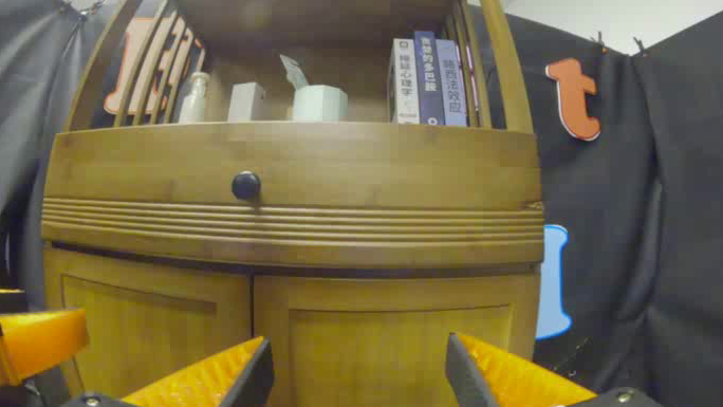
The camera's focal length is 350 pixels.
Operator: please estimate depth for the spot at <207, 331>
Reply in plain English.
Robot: It's 27.5 cm away.
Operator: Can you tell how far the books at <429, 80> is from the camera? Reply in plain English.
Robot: Around 62.3 cm.
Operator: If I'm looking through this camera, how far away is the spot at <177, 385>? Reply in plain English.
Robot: About 9.1 cm.
